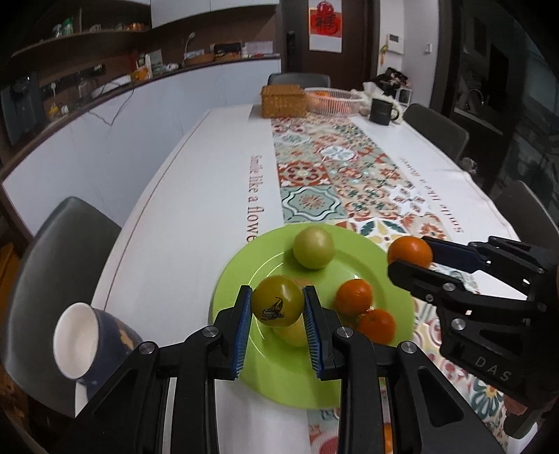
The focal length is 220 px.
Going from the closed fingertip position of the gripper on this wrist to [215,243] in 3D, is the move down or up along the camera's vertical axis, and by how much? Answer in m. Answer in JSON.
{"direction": "up", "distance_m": 0.026}

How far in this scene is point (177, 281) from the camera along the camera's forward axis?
0.255m

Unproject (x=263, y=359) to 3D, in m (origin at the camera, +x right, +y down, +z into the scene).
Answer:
(-0.013, 0.115, 0.180)

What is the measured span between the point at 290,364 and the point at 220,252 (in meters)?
0.171

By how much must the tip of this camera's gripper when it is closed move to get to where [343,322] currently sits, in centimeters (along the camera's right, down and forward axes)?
(7.1, 5.4, 7.6)

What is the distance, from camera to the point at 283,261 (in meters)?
0.261

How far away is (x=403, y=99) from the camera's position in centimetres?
145.1

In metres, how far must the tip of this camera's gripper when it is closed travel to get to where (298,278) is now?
0.121

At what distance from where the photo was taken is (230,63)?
1244 mm

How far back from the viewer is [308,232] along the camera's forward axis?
235 mm

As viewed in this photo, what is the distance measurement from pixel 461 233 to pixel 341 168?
0.283 meters

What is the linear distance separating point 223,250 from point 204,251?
28 millimetres

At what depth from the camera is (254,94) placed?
1.467m

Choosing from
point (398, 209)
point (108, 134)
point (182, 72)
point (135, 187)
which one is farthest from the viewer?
point (182, 72)

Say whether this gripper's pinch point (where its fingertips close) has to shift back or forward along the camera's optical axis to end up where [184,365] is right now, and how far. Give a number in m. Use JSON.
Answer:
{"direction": "back", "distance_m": 0.071}

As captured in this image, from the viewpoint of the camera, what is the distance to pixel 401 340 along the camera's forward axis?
0.572 ft

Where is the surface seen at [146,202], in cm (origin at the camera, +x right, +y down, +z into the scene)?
(-26.5, -7.1, 37.6)

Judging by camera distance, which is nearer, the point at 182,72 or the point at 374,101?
the point at 374,101

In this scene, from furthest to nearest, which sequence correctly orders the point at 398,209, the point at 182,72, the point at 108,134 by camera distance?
the point at 182,72
the point at 108,134
the point at 398,209

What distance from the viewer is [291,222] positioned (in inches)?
12.51

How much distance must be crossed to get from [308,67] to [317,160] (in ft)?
6.403

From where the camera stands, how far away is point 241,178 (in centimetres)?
40.6

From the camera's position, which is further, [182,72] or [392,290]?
[182,72]

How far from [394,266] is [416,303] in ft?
0.513

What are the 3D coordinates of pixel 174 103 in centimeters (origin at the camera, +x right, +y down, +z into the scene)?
(-83.2, -109.0, 134.7)

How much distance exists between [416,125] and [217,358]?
3.274 ft

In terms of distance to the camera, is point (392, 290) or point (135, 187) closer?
point (392, 290)
